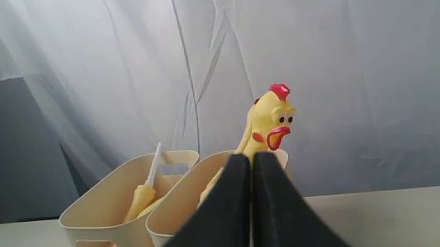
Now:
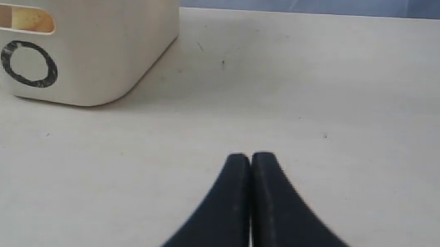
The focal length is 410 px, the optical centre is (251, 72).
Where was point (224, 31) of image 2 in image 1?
[335, 220]
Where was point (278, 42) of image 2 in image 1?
[385, 226]
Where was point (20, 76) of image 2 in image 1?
out of view
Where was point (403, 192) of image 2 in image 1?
out of view
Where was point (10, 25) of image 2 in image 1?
out of view
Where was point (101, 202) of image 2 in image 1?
out of view
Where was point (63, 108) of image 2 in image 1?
out of view
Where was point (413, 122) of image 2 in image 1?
out of view
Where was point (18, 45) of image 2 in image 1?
out of view
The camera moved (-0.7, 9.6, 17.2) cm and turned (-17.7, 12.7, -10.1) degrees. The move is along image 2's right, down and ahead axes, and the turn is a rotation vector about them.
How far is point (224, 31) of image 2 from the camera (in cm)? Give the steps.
Match in image 1: (335, 220)
Lens distortion: small
Corrected for the turn = (335, 220) rotated by (17.7, -12.7, 10.1) degrees = (226, 90)
Parallax in y = 90 - 31 = 59 px
Pixels from centre = 90 - 72 = 18 px
Depth = (focal length × move down - pixels from centre × move ahead) / parallax = (410 × 9.6 - 18 × 17.2) / 59 = (3936 - 309.6) / 59 = 3626.4 / 59 = 61.5 cm
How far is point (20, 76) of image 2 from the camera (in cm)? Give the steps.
Match in image 1: out of view, so can't triangulate
Depth by eye ≈ 44.0 cm
